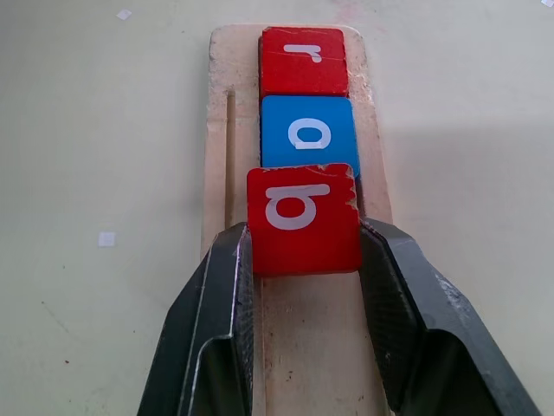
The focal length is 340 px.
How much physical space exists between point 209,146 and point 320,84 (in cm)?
4.5

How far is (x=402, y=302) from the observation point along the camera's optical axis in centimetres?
6.5

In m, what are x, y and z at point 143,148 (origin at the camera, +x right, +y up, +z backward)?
(-0.046, 0.021, -0.122)

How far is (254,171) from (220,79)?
0.049m

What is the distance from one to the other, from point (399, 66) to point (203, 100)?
0.078 meters

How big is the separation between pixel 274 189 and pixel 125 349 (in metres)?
0.064

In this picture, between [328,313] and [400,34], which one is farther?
[400,34]

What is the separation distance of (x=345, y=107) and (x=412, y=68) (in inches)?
1.54

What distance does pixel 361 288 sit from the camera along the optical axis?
102mm

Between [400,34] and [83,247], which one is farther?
[400,34]

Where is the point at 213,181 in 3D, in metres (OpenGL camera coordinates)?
(-0.020, 0.008, -0.113)

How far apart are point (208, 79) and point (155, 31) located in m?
0.034

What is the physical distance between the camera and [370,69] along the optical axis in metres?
0.135

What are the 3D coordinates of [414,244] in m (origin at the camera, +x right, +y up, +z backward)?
(0.031, -0.008, -0.076)

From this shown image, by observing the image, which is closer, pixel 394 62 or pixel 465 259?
pixel 465 259

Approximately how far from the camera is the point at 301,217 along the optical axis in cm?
9.4

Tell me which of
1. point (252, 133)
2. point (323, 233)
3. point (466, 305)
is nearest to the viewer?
point (466, 305)

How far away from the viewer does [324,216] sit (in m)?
0.094

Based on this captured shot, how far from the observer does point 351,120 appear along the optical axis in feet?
0.387

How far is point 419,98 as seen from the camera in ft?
0.427

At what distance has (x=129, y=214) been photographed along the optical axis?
0.372 feet

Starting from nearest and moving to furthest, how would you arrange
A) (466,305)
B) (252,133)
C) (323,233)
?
(466,305) → (323,233) → (252,133)

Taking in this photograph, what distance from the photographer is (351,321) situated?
0.098 m
